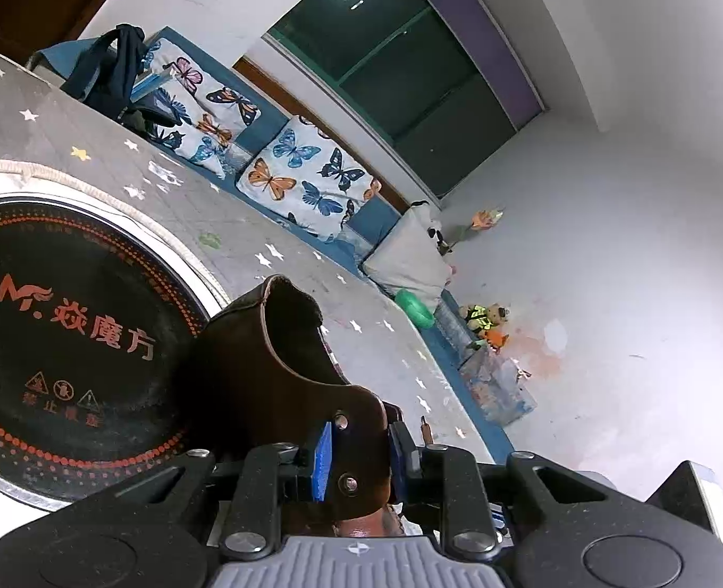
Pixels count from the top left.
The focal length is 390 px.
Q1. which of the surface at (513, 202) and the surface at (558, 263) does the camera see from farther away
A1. the surface at (513, 202)

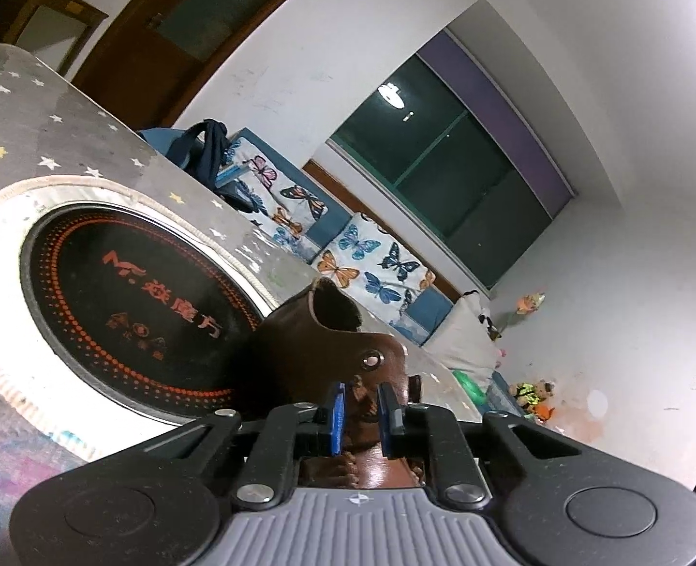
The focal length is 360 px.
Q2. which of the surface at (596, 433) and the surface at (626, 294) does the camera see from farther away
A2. the surface at (626, 294)

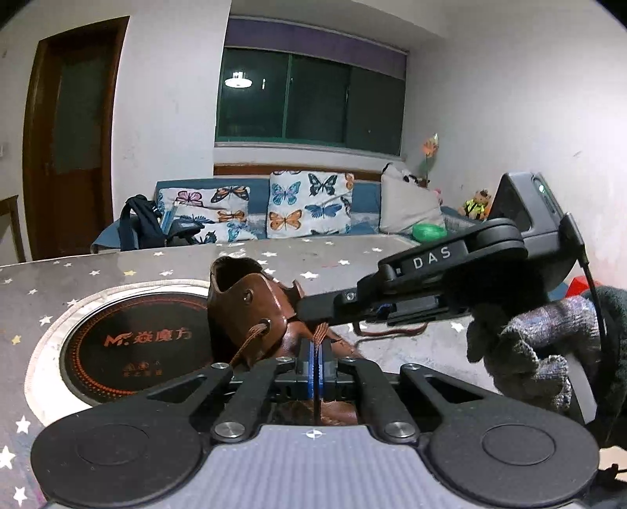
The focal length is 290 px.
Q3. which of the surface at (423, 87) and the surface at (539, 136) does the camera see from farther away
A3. the surface at (423, 87)

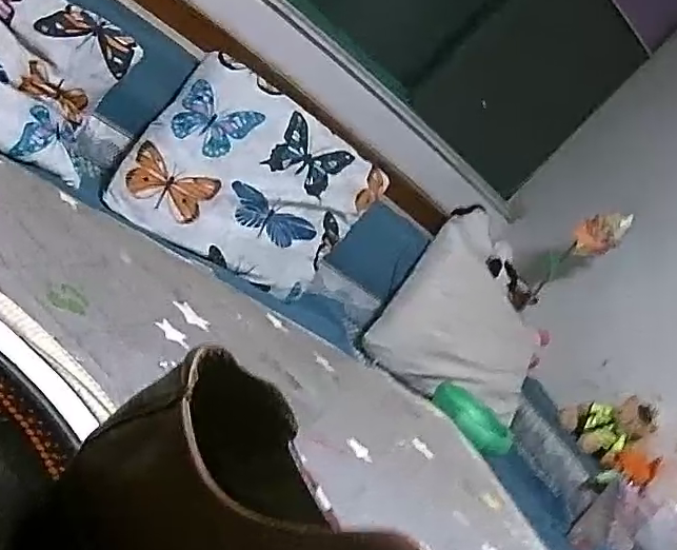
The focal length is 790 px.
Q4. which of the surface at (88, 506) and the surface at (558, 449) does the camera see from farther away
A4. the surface at (558, 449)

